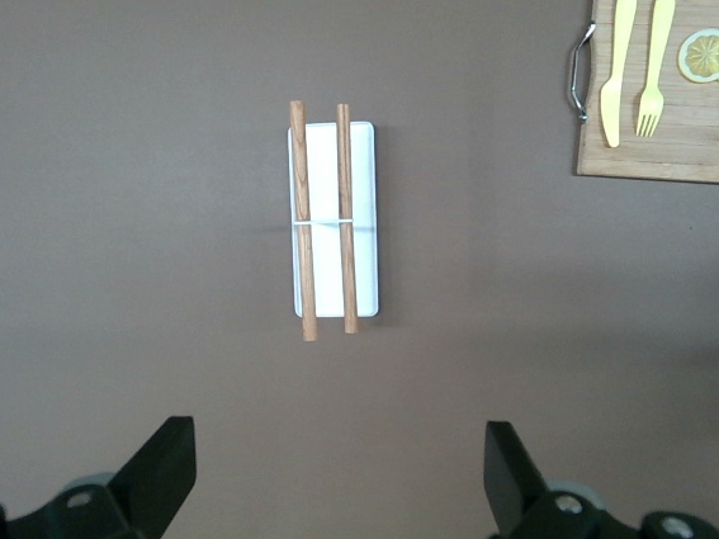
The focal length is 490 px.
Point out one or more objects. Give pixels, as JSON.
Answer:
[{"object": "white tray", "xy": [360, 213]}]

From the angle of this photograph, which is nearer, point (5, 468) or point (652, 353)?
point (652, 353)

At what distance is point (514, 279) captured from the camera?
2.002 feet

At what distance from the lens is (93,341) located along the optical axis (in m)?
0.656

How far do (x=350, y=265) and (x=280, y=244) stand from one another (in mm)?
141

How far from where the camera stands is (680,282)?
595 millimetres

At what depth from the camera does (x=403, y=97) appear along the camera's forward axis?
1.963 ft

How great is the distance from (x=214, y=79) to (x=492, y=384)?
0.520 meters

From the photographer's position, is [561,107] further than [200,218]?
No

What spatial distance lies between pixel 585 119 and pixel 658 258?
0.194 m

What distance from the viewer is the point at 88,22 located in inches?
24.25

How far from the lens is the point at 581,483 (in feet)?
2.059

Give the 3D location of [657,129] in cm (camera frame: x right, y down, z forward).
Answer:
(35.5, -16.6, 57.1)

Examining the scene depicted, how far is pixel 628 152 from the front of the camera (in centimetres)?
57.5

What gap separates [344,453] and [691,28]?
0.671m

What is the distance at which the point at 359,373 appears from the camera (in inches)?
25.01

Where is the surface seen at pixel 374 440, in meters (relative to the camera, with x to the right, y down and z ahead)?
(0.020, 0.223, 0.642)

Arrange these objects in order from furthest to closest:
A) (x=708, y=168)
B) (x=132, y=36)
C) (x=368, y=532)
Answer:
(x=368, y=532), (x=132, y=36), (x=708, y=168)
